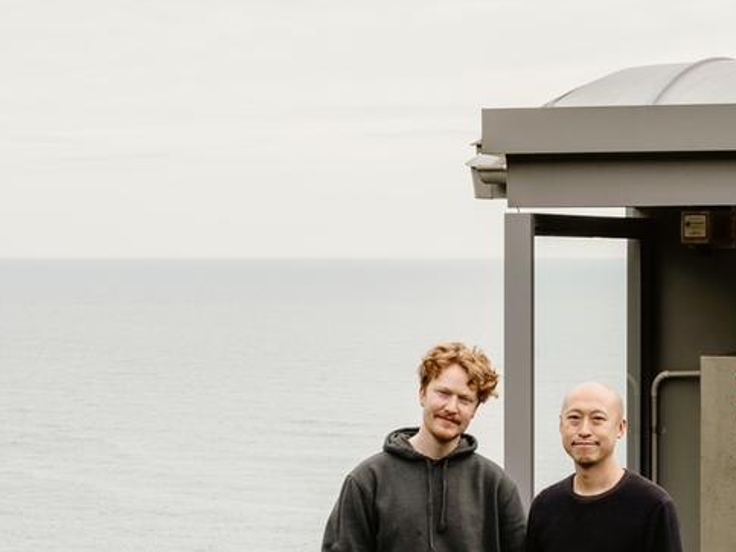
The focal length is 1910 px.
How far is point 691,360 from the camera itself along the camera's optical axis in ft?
25.9

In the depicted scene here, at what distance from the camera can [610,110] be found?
652cm

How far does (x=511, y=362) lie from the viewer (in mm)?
6662

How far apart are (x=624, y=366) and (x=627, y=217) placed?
2.01 feet

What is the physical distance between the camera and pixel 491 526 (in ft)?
18.1

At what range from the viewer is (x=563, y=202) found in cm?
662

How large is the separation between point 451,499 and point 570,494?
1.13ft

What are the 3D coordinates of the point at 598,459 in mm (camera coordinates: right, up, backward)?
(642, -512, -5308)

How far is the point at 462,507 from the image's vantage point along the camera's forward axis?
5.47 meters

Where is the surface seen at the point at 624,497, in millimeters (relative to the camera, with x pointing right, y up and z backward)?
(716, -620, -5319)

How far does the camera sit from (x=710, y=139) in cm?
640

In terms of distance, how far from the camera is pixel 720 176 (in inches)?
254

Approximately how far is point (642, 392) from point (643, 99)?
4.46ft

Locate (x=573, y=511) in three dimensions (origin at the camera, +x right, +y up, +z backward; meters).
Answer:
(0.58, -0.66, -5.35)

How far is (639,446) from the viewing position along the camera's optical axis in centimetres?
788
